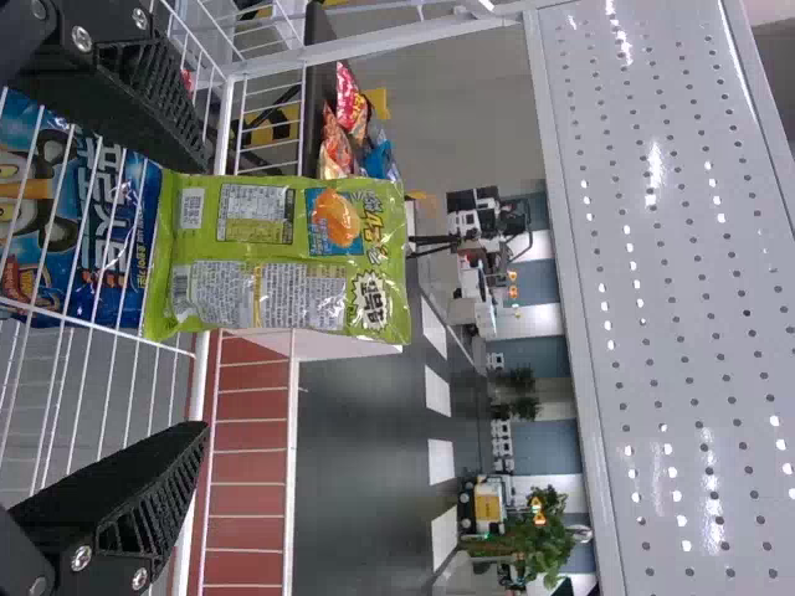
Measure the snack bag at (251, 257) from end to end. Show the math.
True span ≈ 22.2 cm
Opposite edges: (155, 256), (404, 260)
Apparent span = √((404 − 155)² + (260 − 256)²) = 249 px
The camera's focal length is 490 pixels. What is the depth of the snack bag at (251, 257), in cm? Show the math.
Distance = focal length × true span ÷ apparent span = 490 × 22.2 ÷ 249 = 43.7 cm
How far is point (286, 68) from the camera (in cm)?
56.6
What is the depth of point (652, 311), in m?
0.388
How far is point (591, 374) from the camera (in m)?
0.383
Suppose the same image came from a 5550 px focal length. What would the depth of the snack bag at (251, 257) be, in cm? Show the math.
Distance = focal length × true span ÷ apparent span = 5550 × 22.2 ÷ 249 = 494.8 cm
